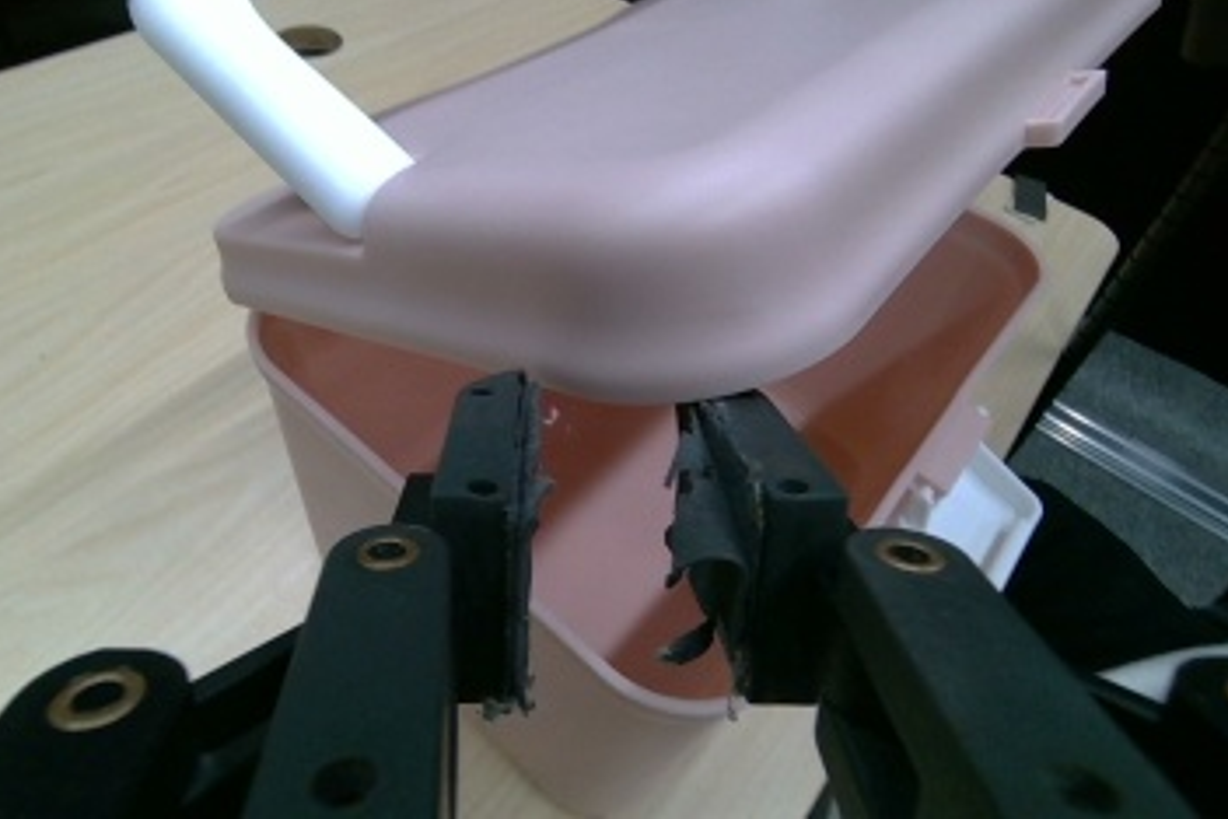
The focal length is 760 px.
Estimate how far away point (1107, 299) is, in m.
0.395
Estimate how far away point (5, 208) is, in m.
0.402
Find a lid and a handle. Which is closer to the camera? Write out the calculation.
Lid: at (680, 194), depth ~ 8.8 cm
Handle: at (313, 134), depth ~ 12.5 cm
Compare the depths: 8.8 < 12.5
Closer: lid
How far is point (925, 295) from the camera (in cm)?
28.5
